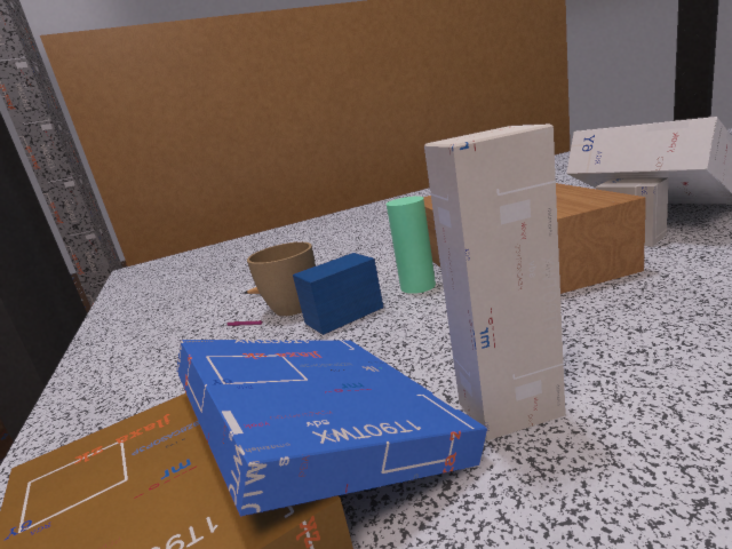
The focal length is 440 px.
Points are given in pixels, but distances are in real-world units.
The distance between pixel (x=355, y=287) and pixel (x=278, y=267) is 6.1 cm.
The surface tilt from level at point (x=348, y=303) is 90°.
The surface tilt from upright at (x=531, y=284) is 0°.
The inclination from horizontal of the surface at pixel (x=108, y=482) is 0°.
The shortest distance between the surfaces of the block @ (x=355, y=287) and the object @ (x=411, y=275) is 2.8 cm.
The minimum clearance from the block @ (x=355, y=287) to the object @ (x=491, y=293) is 12.5 cm.
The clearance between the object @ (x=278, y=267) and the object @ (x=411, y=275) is 6.4 cm.
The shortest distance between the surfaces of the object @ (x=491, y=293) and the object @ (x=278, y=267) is 16.7 cm.
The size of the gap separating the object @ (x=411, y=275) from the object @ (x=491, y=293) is 14.3 cm.
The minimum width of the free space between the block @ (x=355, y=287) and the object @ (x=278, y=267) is 1.3 cm.
